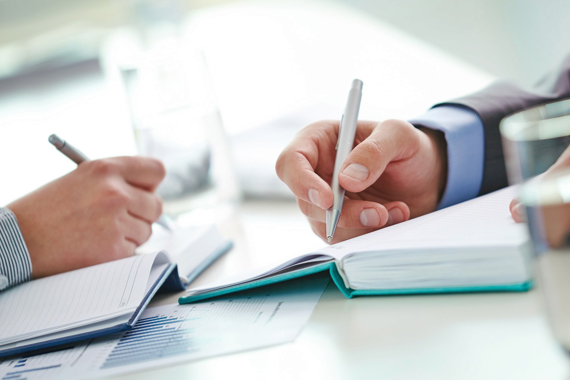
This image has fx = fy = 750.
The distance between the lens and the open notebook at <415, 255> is 485 millimetres.
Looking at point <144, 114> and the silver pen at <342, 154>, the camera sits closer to the silver pen at <342, 154>.
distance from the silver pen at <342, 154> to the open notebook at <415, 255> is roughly 163 millimetres
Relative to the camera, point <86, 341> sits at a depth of 542 millimetres.
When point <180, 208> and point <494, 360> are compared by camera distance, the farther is point <180, 208>.
